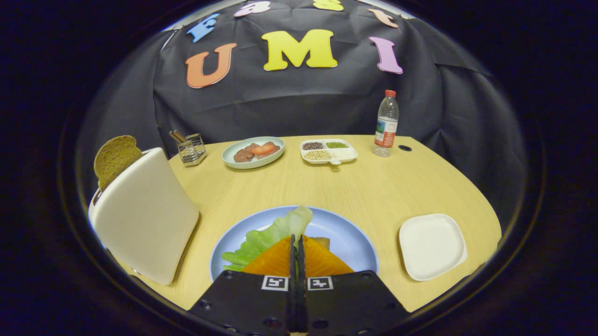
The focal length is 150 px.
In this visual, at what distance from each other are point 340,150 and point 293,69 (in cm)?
51.6

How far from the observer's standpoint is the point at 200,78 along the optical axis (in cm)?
48.5

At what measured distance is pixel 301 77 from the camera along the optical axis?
574 millimetres

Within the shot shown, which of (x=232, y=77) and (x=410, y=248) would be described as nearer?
(x=410, y=248)

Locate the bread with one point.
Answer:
(321,242)

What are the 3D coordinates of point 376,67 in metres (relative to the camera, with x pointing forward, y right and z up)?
(0.513, 0.377, 0.610)

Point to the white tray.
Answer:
[432, 246]

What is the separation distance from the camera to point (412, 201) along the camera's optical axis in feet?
0.797

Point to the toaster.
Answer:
(145, 219)

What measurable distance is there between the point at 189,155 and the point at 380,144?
616 millimetres

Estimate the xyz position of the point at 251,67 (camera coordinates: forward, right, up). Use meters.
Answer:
(0.518, -0.249, 0.570)

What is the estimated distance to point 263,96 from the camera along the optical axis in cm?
61.0

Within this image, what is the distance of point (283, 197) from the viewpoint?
0.286 meters

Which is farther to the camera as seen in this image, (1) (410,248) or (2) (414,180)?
(2) (414,180)

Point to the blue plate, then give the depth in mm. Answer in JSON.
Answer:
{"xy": [345, 235], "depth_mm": 180}

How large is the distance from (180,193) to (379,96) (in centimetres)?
88.2

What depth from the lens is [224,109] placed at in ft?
2.025

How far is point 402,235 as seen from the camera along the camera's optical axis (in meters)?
0.172

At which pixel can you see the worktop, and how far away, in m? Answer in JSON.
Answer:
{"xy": [374, 186], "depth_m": 0.298}

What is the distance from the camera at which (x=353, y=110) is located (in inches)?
26.24

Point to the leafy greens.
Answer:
[266, 239]

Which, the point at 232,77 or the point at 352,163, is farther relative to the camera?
the point at 232,77

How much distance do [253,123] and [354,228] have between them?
0.689 m
